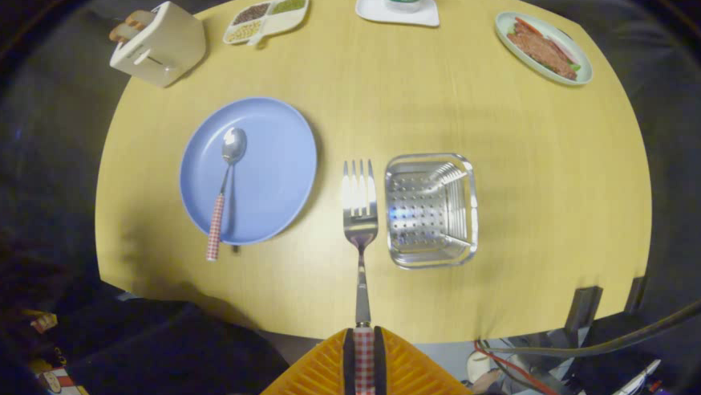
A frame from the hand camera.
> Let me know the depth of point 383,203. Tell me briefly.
Somewhere near 30.2 cm.
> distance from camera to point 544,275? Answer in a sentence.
Its depth is about 26.3 cm.
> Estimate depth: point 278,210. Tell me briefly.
Depth: 30.6 cm.
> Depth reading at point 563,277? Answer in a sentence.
It's roughly 25.7 cm from the lens.
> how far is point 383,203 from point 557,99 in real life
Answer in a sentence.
They're about 34.4 cm apart.
